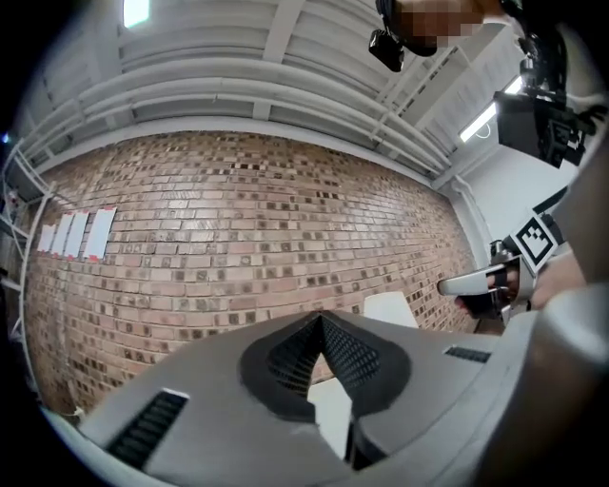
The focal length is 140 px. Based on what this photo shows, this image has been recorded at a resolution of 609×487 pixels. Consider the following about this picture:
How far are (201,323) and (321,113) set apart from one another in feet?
5.121

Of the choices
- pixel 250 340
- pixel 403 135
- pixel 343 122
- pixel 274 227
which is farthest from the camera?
pixel 403 135

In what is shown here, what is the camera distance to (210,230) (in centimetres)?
58.3

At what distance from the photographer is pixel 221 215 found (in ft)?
2.052

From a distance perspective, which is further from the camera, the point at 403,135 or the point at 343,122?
the point at 403,135

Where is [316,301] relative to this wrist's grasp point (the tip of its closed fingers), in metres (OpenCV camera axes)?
(0.018, 0.229, 0.523)

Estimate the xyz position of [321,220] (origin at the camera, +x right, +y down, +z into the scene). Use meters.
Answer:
(0.060, -0.117, 0.816)

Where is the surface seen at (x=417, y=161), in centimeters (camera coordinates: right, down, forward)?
(137.6, -102.6, 145.4)

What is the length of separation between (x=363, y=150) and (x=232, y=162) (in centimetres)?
133.9

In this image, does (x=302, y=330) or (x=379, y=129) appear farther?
(x=379, y=129)

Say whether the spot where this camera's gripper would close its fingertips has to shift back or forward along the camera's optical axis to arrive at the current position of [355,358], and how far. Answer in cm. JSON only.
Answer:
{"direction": "back", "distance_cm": 4.8}

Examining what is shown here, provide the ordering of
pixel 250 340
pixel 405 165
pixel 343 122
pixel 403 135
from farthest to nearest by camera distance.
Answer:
1. pixel 405 165
2. pixel 403 135
3. pixel 343 122
4. pixel 250 340

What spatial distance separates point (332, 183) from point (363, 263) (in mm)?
594

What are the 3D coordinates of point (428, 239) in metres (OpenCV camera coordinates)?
(1.163, -0.011, 1.178)

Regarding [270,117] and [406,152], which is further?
[406,152]

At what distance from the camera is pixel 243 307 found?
1.704ft

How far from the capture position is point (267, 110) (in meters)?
0.949

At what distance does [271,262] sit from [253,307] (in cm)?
21.3

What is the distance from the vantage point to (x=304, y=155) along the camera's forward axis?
3.263 ft

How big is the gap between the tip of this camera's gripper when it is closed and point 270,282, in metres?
0.537

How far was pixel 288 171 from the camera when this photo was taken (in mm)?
878

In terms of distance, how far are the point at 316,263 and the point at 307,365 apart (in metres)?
0.622

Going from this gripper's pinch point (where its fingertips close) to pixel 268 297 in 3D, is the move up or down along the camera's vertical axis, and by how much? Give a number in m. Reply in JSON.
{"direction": "down", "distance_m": 0.189}

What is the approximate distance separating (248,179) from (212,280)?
575mm

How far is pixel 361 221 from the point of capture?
36.36 inches

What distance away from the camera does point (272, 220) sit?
0.712 m

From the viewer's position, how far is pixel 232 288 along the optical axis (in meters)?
0.533
